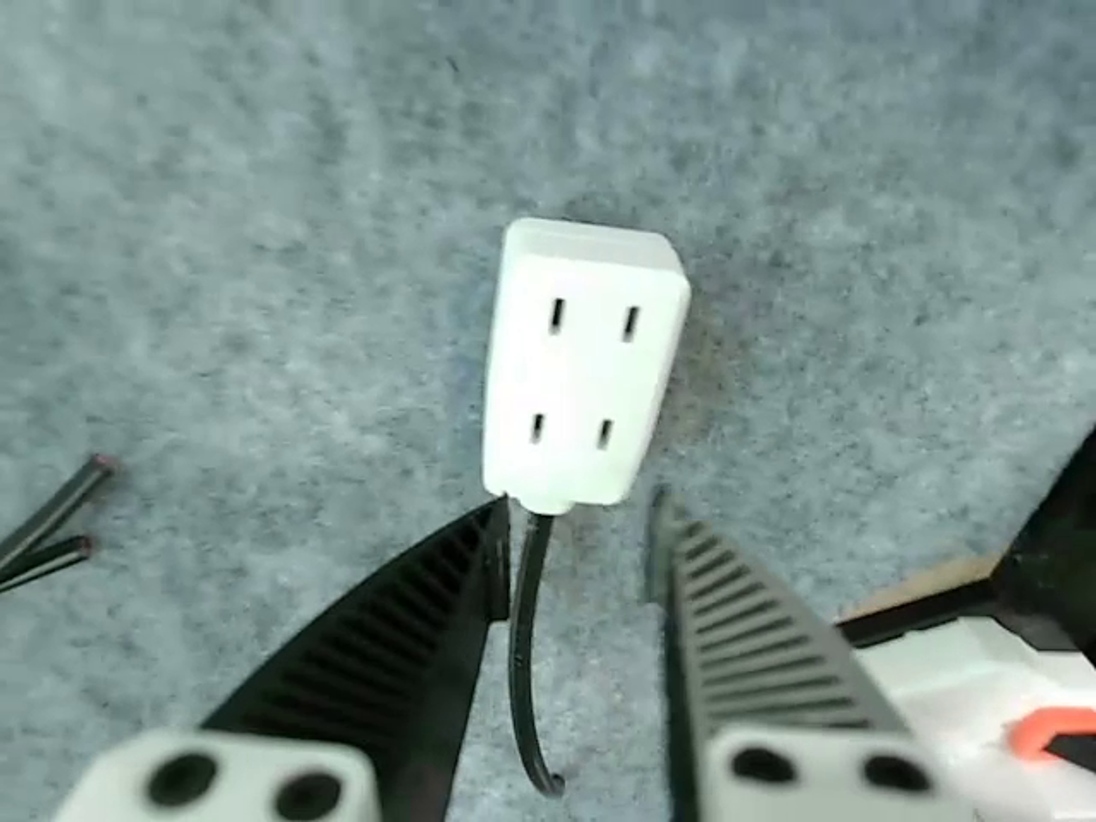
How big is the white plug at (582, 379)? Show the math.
Actual size ≈ 5.2 cm
Edge pixels: (566, 512), (601, 226)
Size in the image = √((601 − 566)² + (512 − 226)²) = 288 px
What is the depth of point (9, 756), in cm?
20.2
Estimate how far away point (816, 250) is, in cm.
14.0
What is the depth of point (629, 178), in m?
0.129
